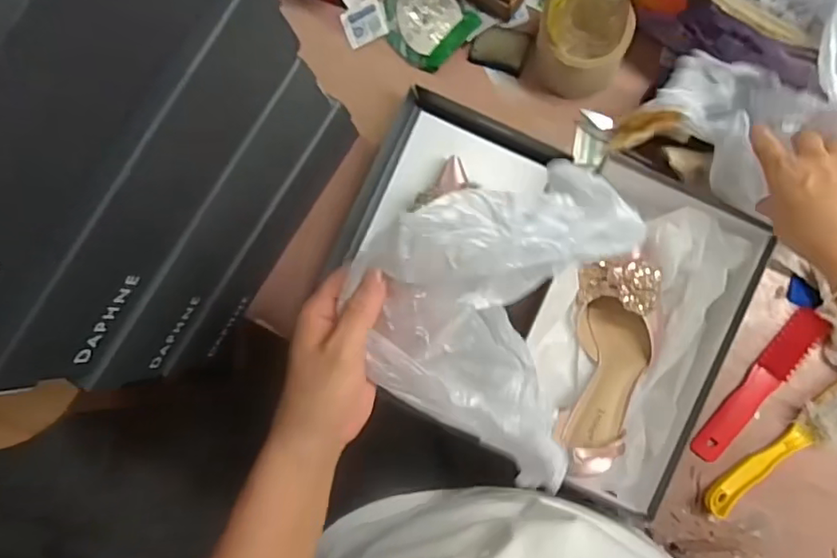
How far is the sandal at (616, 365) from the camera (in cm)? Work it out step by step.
Edge pixels: (623, 259), (596, 475)
Actual span parallel to the image plane: about 20.6 cm
Span in the image = sqrt((623 - 596)^2 + (475 - 259)^2) = 218 px
Focal length: about 590 px
Depth = focal length * actual span / span in the image = 590 * 20.6 / 218 = 55.8 cm
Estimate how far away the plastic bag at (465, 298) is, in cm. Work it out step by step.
Edge pixels: (562, 161), (471, 437)
Actual span parallel to the image plane: about 20.3 cm
Span in the image = sqrt((562 - 471)^2 + (437 - 161)^2) = 291 px
Depth = focal length * actual span / span in the image = 590 * 20.3 / 291 = 41.2 cm
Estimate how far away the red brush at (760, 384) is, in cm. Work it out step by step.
Edge pixels: (821, 313), (698, 457)
Actual span parallel to the image plane: about 19.8 cm
Span in the image = sqrt((821 - 698)^2 + (457 - 313)^2) = 189 px
Depth = focal length * actual span / span in the image = 590 * 19.8 / 189 = 61.8 cm
